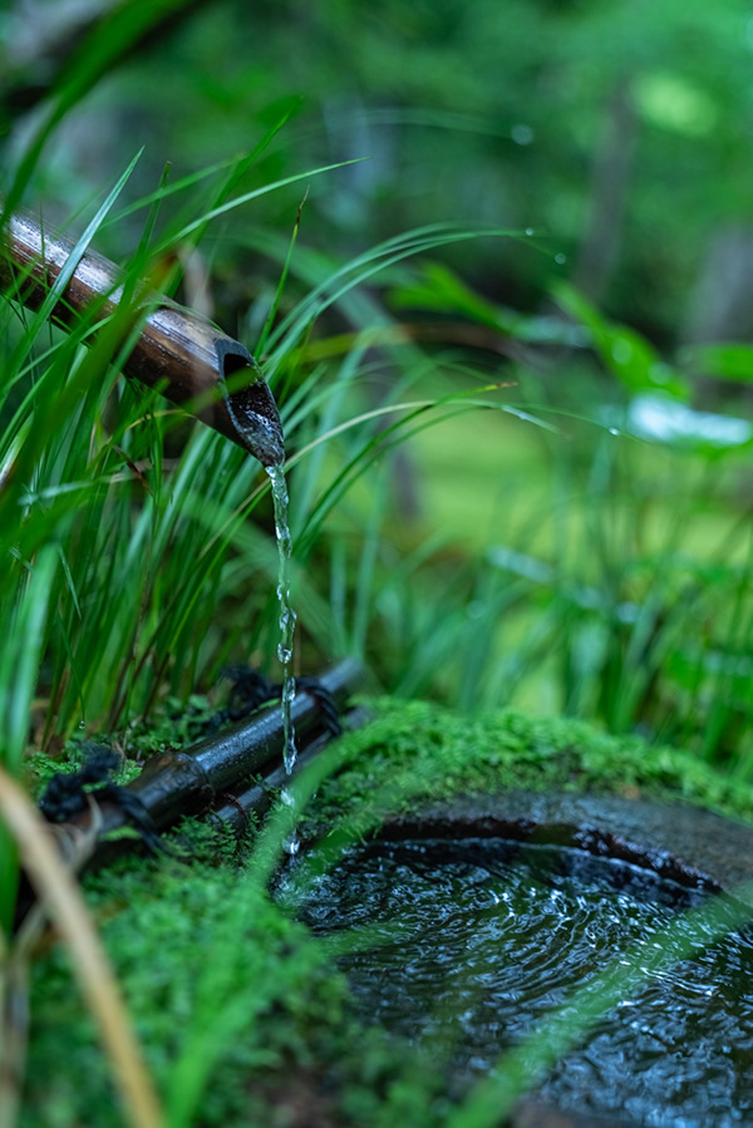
Q: Can u tell how long the falling water stream at x=284, y=558 is
A: 0.377m
Q: Tell me how wide the falling water stream at x=284, y=558 is.
A: 0.011m
